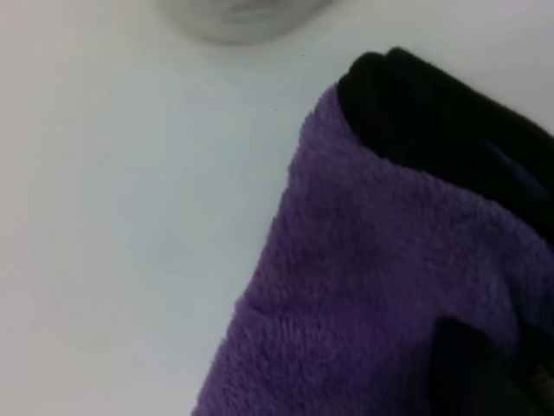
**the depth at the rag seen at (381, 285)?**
11.9cm

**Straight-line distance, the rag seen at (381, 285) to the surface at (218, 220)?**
5.1cm

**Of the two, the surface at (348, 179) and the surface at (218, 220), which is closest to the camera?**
The surface at (348, 179)

